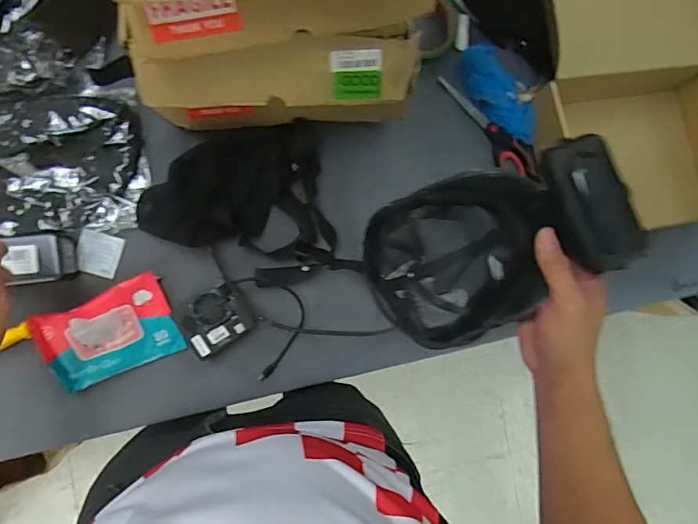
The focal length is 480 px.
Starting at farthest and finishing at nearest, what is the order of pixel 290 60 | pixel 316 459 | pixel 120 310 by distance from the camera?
pixel 120 310 → pixel 290 60 → pixel 316 459

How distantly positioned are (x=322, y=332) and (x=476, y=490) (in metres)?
1.068

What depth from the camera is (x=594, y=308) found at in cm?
38.7

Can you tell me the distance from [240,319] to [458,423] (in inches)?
41.23

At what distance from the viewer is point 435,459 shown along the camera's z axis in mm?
1440

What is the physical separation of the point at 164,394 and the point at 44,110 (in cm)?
36.4

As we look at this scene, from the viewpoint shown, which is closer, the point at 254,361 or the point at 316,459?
the point at 316,459

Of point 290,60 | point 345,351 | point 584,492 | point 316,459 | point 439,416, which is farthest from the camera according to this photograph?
point 439,416

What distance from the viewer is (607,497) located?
1.268 feet

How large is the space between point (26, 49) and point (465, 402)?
129.8 centimetres

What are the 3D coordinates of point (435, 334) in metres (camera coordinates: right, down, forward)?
(0.090, 0.075, 0.496)

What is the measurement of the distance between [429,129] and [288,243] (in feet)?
0.803

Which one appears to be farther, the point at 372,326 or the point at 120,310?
the point at 372,326

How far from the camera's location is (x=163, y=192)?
52.3 centimetres

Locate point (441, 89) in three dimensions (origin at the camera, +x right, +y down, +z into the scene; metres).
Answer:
(0.123, -0.229, 0.639)

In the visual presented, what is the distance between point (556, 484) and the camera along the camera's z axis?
40.8cm

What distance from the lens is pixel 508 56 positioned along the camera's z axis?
66.2 cm

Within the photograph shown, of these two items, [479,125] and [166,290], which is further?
[479,125]

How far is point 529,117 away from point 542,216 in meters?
0.289

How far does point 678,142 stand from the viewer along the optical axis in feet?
2.352

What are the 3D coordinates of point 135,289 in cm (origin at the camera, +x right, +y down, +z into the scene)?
(-25.6, 3.2, 57.6)

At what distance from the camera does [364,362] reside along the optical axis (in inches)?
24.63

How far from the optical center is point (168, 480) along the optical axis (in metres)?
0.344
